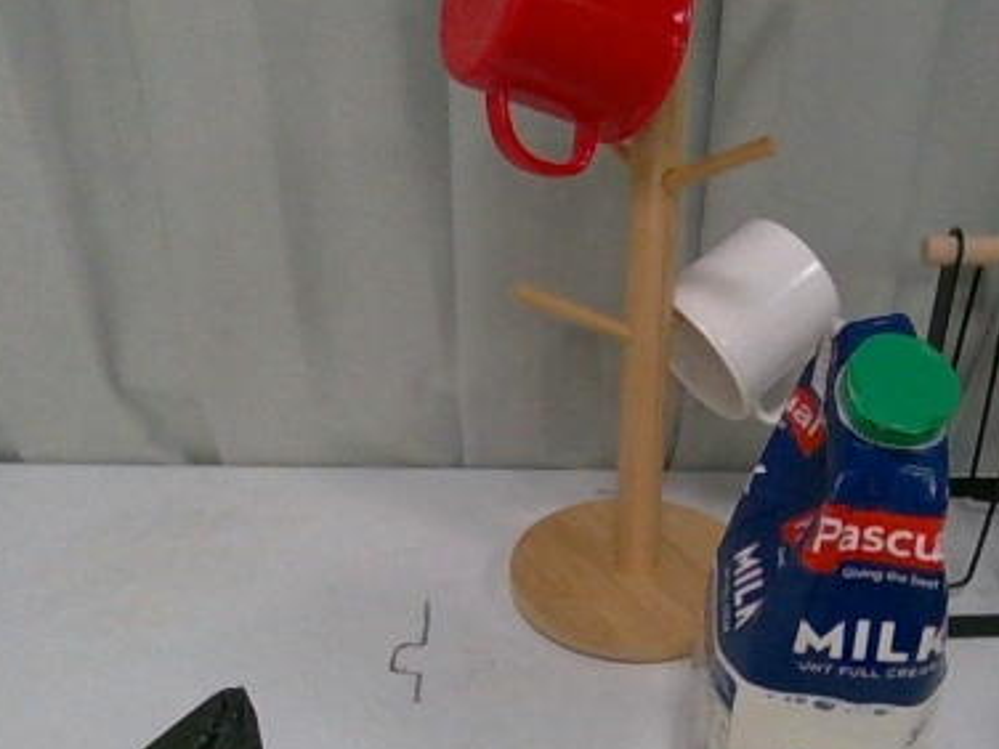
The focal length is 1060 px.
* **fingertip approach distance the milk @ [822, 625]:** 16.7 cm
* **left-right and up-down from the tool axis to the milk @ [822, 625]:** right: 6.2 cm and down: 12.1 cm
